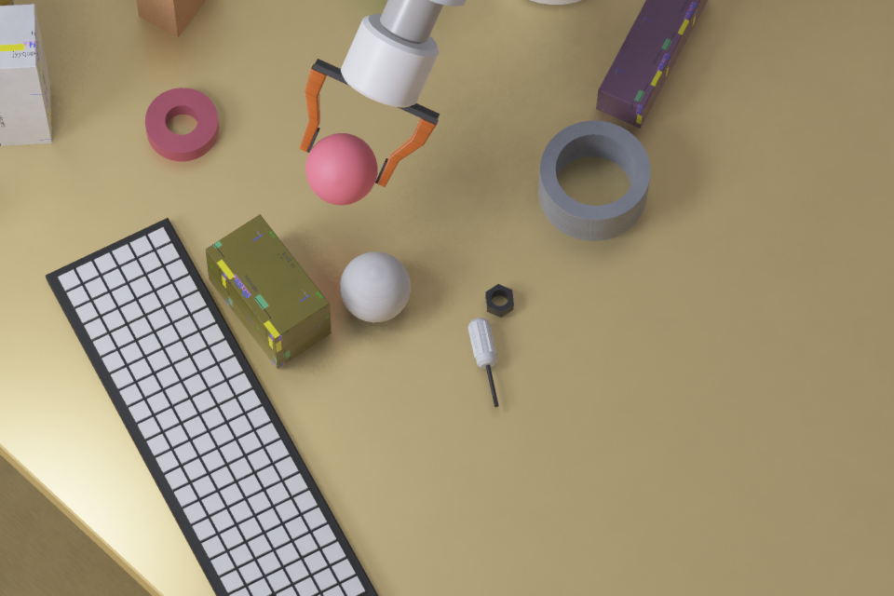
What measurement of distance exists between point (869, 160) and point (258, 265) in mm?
609

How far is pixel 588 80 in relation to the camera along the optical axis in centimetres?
343.7

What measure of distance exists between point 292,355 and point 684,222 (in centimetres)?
40.1

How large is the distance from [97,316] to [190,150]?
0.19 meters

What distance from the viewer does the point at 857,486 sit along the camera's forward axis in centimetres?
326.6

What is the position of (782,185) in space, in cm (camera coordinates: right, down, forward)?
(32.5, -10.9, 339.2)

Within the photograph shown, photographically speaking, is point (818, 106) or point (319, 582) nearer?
point (319, 582)

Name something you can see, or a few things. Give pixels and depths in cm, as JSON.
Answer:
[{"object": "keyboard", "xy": [204, 422], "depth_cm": 326.9}, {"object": "box", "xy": [268, 291], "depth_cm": 326.3}]

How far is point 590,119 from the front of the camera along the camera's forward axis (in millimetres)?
3419

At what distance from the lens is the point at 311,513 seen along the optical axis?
10.598 feet

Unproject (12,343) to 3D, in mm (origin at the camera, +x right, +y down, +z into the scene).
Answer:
(-411, 43, 3315)

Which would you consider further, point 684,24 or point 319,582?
point 684,24

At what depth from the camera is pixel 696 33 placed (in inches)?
136.19

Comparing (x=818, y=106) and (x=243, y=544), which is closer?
(x=243, y=544)

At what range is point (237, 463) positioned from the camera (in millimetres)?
3250

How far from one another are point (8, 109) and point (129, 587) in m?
1.00

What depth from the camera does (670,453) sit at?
10.752 ft

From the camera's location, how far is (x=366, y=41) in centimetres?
316.6
